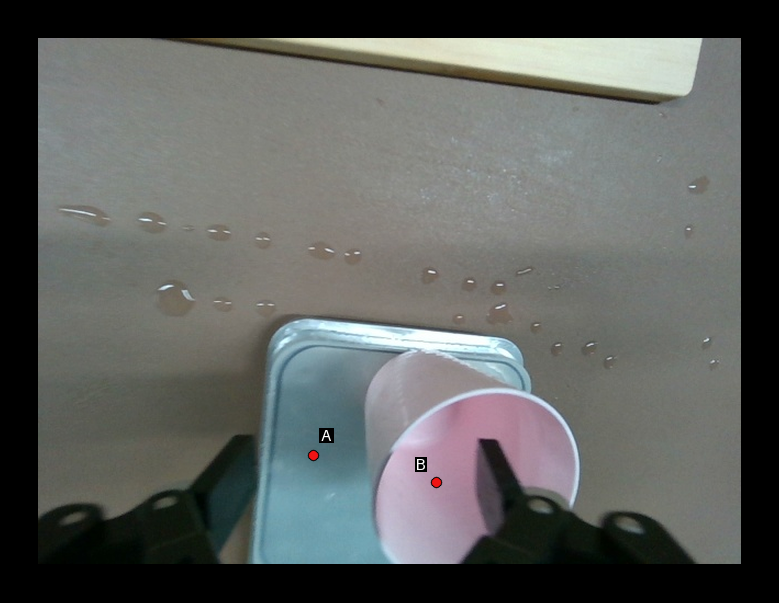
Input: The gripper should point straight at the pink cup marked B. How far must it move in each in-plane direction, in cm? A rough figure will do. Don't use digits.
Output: Three centimetres to the right, two centimetres down
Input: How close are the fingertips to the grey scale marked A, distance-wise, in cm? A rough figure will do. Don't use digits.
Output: Seven centimetres
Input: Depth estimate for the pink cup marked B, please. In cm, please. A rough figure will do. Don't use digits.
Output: Twenty centimetres
